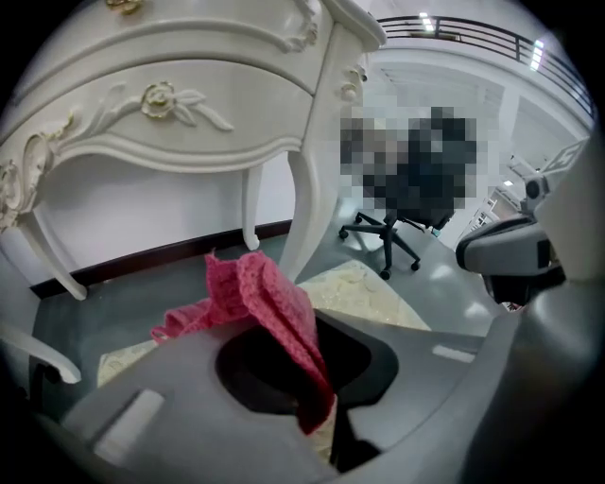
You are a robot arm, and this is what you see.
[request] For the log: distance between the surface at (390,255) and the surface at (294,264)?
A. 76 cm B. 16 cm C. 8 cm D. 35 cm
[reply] A.
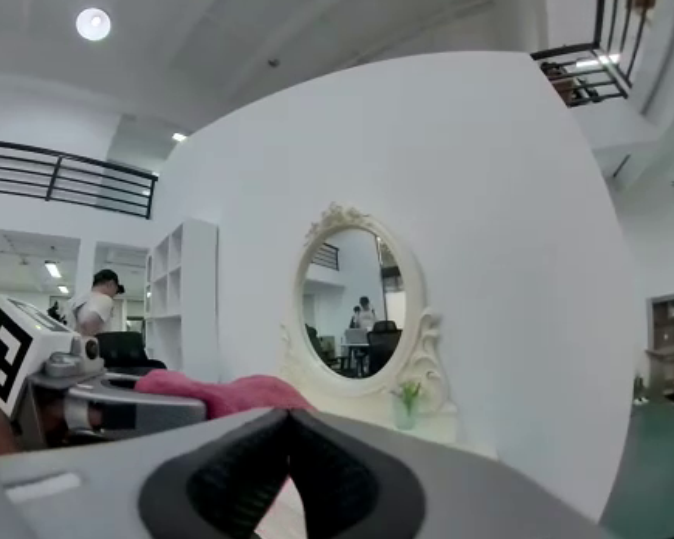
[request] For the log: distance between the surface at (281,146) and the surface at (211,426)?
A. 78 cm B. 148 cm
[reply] B.
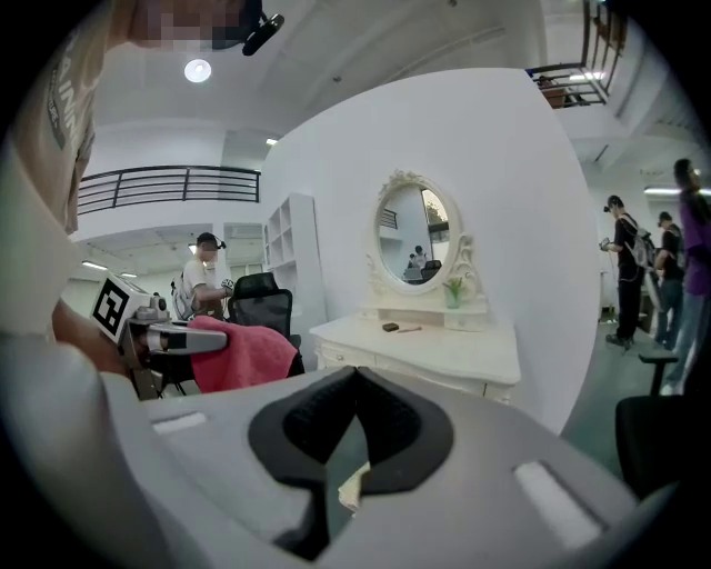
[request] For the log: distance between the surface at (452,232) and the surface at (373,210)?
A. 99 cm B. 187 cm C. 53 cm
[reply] C.
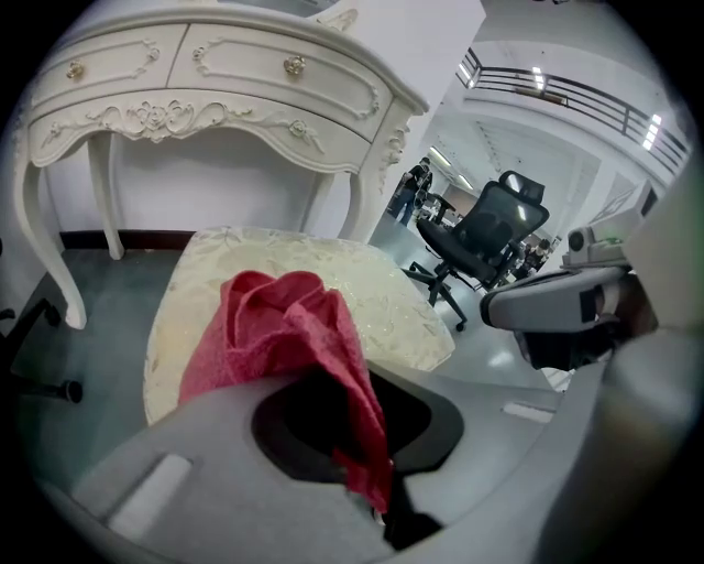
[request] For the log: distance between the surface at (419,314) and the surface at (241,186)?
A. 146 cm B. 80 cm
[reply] B.
